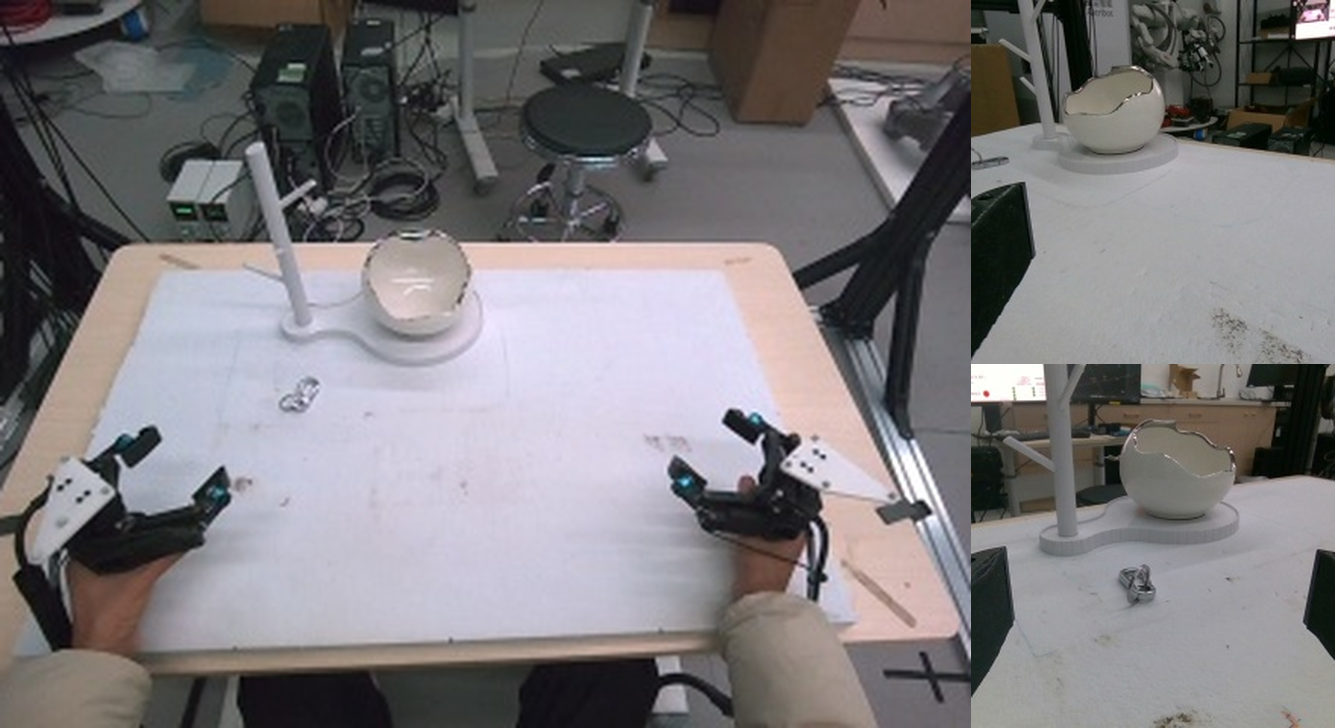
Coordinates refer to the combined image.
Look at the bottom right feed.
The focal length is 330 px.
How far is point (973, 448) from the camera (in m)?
2.180
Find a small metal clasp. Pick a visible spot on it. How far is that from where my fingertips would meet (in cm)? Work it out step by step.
Where the fingertips would meet: pixel (1153, 567), depth ≈ 11.4 cm
Small metal clasp: pixel (1135, 584), depth ≈ 25.9 cm
Ahead = object depth − fingertip depth = 25.9 − 11.4 = 14.5 cm
Right of the fingertips ≈ -0.2 cm
Down from the fingertips ≈ 2.3 cm
Total distance = √(ahead² + right² + down²) = √(14.5² + (-0.2)² + 2.3²) = 14.7 cm
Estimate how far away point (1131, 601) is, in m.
0.247
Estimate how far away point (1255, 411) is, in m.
2.602
